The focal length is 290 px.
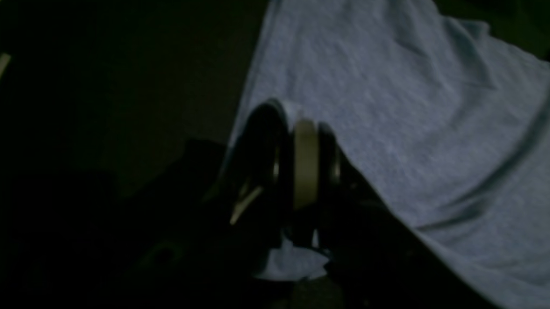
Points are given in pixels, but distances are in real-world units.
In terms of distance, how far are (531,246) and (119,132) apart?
12.94 inches

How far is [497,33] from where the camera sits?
0.327 metres

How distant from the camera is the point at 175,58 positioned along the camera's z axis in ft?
0.695

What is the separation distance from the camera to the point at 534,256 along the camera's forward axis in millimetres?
225

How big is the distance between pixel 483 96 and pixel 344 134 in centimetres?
15.9

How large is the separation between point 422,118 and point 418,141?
24 mm

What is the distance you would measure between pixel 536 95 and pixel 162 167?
14.92 inches

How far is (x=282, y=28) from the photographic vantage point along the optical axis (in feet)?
0.791

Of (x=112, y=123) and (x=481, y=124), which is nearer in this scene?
(x=112, y=123)

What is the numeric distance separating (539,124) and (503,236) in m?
0.136

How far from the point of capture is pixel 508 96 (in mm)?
280

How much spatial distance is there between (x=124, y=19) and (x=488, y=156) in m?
0.313

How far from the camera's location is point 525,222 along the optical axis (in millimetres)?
235

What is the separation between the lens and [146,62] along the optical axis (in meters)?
0.206

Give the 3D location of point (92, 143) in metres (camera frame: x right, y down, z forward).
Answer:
(-0.105, -0.006, 0.178)

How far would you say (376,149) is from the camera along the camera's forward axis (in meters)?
0.223

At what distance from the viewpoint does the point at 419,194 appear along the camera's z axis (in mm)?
218

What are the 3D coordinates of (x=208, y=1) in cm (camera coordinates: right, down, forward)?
(-5.1, -11.9, 23.6)

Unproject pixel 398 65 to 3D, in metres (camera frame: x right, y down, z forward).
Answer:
(0.112, -0.081, 0.258)
